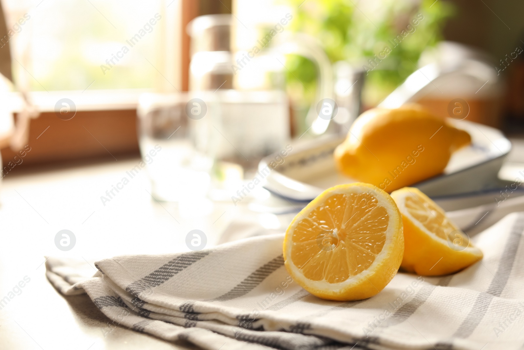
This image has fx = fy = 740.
The estimated depth of the cut lemon half near column 345, row 242 from the camera is 37.5 centimeters.
The camera depth at the whole lemon near column 398, row 146 is 48.0 centimeters.
From where the picture was taken, the drinking glass near column 177, row 143 is about 58.9 centimeters away.
The longest side of the whole lemon near column 398, row 146 is approximately 9.0 centimeters.
The object referred to as the drinking glass near column 177, row 143 is roughly 8.5 centimeters long.
The real width of the cut lemon half near column 345, row 242 is roughly 5.7 centimeters.
From where the picture was taken, the lemon wedge near column 431, row 236 is about 39.7 centimeters away.
